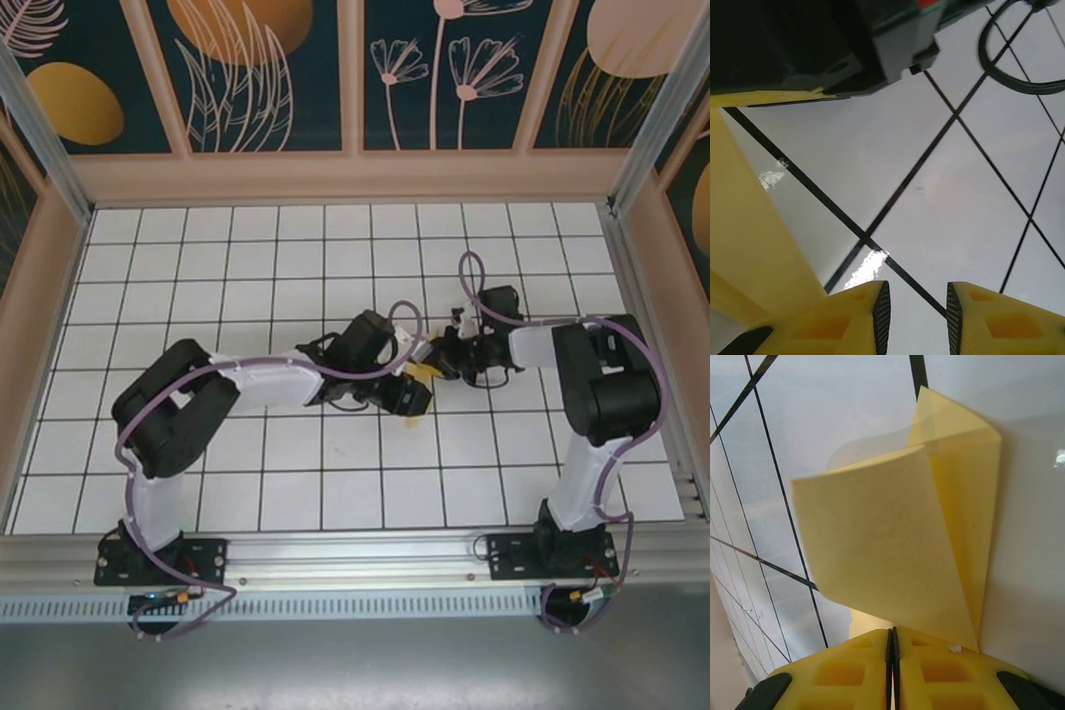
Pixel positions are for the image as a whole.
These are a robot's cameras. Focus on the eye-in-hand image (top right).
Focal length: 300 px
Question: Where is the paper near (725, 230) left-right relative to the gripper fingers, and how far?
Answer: left: 7.0 centimeters

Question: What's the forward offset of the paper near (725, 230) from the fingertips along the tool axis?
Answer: approximately 2.0 centimeters

